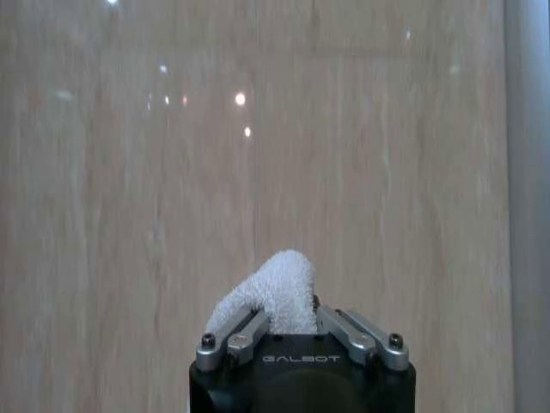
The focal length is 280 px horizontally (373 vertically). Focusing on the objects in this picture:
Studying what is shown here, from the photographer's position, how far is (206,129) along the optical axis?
291mm

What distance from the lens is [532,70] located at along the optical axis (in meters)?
0.282

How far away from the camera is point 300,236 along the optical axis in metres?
0.290

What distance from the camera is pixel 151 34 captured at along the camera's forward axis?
0.956 feet

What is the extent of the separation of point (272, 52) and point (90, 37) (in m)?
0.192

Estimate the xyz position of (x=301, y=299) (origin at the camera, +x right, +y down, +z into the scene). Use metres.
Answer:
(0.015, 0.042, 0.176)

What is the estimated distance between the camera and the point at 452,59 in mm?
302

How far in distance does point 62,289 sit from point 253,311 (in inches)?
9.20

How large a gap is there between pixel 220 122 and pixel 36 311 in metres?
0.236

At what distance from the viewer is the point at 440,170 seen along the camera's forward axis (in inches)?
11.69

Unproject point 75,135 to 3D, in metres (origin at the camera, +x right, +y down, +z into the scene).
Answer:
(-0.210, -0.059, 0.285)

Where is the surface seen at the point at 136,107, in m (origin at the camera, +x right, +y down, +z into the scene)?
(-0.148, -0.082, 0.289)

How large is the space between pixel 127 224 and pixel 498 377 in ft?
1.334

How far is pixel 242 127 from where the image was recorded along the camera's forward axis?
29.2 centimetres

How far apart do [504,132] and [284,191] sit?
24.7 centimetres

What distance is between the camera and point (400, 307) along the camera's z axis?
0.289m

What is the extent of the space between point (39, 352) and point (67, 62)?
0.225 metres

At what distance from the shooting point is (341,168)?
0.294 meters
